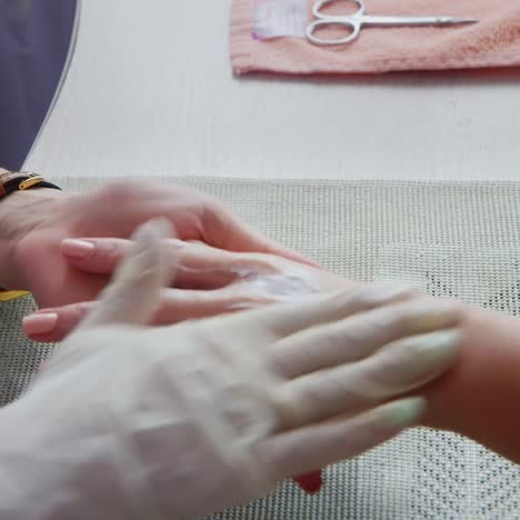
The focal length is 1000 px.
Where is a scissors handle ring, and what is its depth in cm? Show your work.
Position in the image: (332, 22)
Edge pixels: (307, 32), (360, 29)
Size in the image = √((360 − 307)² + (32 − 29)²) = 53 px
Physical size ≈ 2.7 cm
Depth = focal length × physical size / size in the image = 1000 × 2.7 / 53 = 50.9 cm
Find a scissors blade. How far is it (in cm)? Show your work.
Position in the image: (416, 21)
Edge pixels: (360, 20), (478, 21)
Size in the image = √((478 − 360)² + (21 − 20)²) = 118 px
Physical size ≈ 5.9 cm
Depth = focal length × physical size / size in the image = 1000 × 5.9 / 118 = 50.0 cm
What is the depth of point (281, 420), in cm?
30.4
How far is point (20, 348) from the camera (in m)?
0.41
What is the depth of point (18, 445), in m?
0.29
